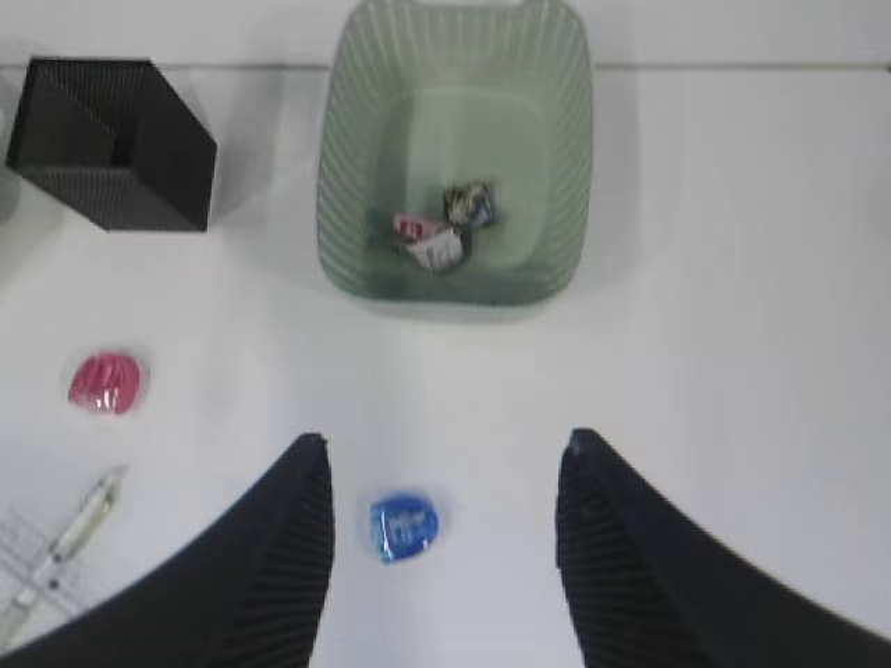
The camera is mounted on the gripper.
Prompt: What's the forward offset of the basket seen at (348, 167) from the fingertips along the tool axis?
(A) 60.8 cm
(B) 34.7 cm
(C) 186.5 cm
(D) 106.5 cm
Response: (B) 34.7 cm

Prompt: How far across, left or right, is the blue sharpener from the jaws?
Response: left 1.9 cm

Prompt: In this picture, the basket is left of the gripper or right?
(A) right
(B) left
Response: (B) left

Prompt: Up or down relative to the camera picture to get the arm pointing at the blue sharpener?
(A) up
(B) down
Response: (B) down

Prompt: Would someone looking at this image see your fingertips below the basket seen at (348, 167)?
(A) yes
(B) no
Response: (A) yes

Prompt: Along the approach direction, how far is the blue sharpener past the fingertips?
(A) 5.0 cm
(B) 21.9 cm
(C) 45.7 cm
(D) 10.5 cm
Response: (B) 21.9 cm

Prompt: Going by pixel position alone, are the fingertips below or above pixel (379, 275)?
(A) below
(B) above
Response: (A) below

